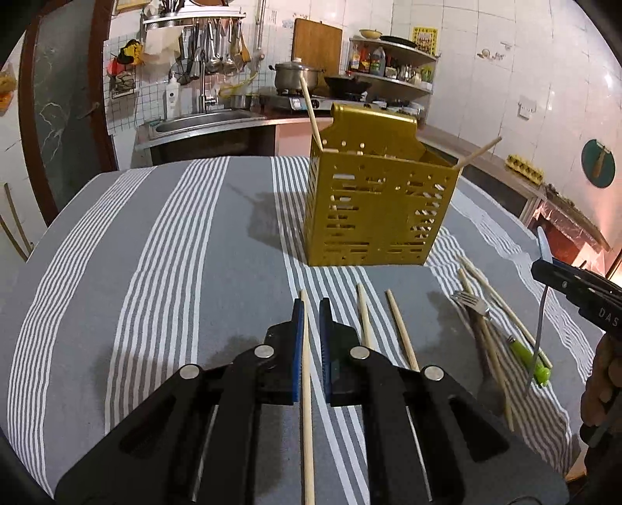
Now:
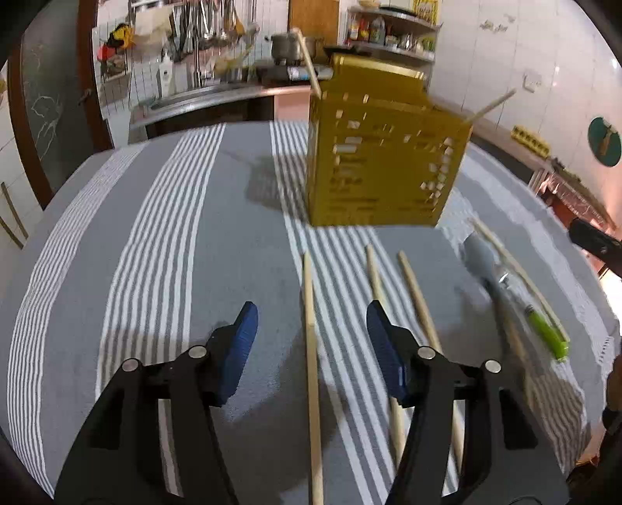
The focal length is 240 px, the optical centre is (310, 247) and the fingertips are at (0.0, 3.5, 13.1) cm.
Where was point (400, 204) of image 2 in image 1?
[390, 246]
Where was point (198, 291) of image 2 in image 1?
[205, 321]
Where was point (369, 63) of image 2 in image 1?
[367, 111]
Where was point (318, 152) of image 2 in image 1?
[316, 200]
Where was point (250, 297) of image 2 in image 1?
[252, 329]
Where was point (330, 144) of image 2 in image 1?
[328, 193]
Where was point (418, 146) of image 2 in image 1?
[408, 193]
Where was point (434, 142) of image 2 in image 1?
[422, 189]
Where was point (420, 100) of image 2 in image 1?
[413, 144]
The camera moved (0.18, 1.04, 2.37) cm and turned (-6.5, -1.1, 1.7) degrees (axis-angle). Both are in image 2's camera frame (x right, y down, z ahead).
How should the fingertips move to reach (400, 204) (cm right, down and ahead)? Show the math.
Same point in image 1: (390, 246)
Lens distortion: too large to triangulate
Estimated depth ≈ 22.9 cm
Right of the camera ≈ 9.1 cm
Down from the camera ≈ -4.4 cm
Offset = (right, down, depth) - fingertips = (9.1, -4.4, 22.9) - (0.0, 3.5, 13.1) = (9.1, -7.9, 9.8) cm
Is that point where the fingertips would close? no
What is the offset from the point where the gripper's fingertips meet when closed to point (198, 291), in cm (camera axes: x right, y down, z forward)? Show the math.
Same point in image 1: (205, 321)
Lens distortion: too large to triangulate
Estimated depth ≈ 17.5 cm
Right of the camera ≈ -9.0 cm
Down from the camera ≈ 3.6 cm
Offset = (right, down, depth) - fingertips = (-9.0, 3.6, 17.5) - (0.0, 3.5, 13.1) = (-9.0, 0.1, 4.4) cm
Is that point where the fingertips would close? no
